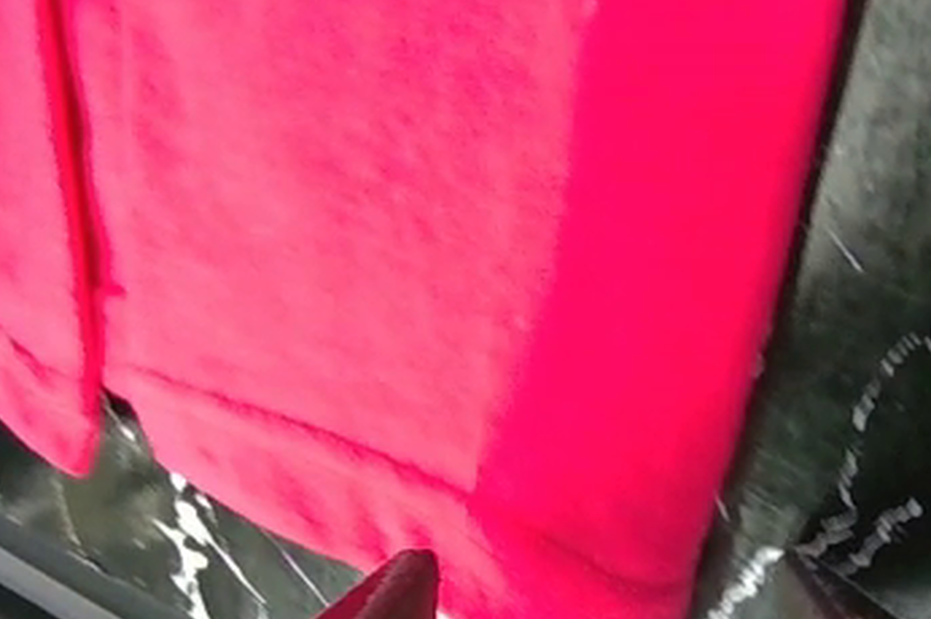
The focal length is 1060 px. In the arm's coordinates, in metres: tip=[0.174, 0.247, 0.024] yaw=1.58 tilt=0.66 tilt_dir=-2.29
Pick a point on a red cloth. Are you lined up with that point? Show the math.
Red cloth: at (453, 68)
Going straight down, the gripper lands at: (631, 554)
Gap right in the image ≈ -0.028 m
Gap up in the image ≈ 0.066 m
Image right, in the arm's axes = (cos(yaw), sin(yaw)) = (cos(1.58), sin(1.58)) = (-0.009, 1.000)
Image up, in the arm's axes = (-sin(yaw), cos(yaw)) = (-1.000, -0.009)
Move = gap right × image right + gap up × image up = -0.028 × (-0.009, 1.000) + 0.066 × (-1.000, -0.009) = (-0.066, -0.029) m
Goal = tip + move = (0.174, 0.247) + (-0.066, -0.029) = (0.108, 0.218) m
Distance to move = √((-0.066)² + (-0.029)²) = 0.072 m
Lined up (within 0.02 m)? 0.072 ≥ 0.02, so no
